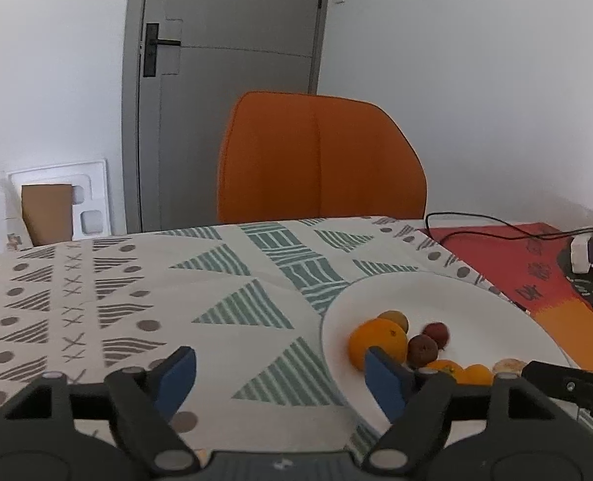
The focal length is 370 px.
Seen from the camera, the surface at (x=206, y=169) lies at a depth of 158.9 cm.
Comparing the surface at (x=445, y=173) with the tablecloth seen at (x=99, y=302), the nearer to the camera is the tablecloth seen at (x=99, y=302).
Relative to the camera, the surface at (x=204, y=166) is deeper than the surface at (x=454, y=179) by 57.2 cm.
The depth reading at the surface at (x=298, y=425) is 20.3 cm.
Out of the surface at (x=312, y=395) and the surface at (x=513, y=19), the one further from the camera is the surface at (x=513, y=19).
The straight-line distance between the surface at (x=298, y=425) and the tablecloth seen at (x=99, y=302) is 19.7 cm.
